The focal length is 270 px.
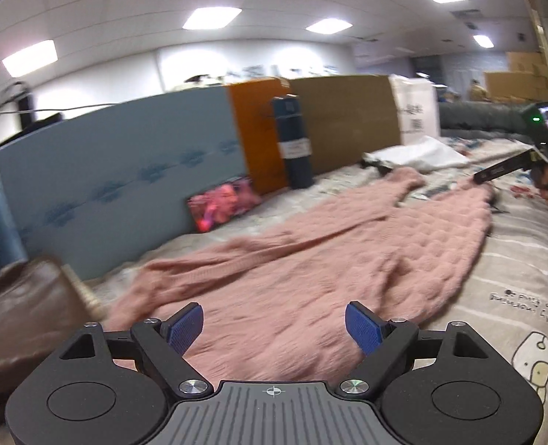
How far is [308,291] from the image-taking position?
23.8cm

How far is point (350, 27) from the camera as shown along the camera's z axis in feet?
13.157

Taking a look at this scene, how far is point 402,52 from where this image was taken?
4.587m

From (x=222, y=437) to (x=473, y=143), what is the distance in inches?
35.34

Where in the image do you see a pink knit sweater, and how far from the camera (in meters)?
(311, 262), 0.284 meters

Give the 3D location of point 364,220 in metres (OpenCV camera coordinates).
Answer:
(0.118, -0.003, 0.342)

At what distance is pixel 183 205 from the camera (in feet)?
1.587

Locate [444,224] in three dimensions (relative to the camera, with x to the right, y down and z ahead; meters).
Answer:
(0.205, 0.000, 0.285)

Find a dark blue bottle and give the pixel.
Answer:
[293,145]

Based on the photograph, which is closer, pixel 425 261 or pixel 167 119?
pixel 425 261

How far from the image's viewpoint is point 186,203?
490mm

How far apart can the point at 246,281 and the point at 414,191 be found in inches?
13.24

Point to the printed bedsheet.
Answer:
[513, 281]

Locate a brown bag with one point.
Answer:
[17, 317]

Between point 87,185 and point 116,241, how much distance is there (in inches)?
4.14

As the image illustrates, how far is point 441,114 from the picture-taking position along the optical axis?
5.567 feet

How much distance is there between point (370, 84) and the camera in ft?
2.488

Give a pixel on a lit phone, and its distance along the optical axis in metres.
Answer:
(223, 203), 0.528 metres

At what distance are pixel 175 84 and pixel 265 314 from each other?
14.169 feet

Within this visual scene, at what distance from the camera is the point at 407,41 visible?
4.351 meters

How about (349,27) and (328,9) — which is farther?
(349,27)

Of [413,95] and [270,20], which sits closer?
[413,95]
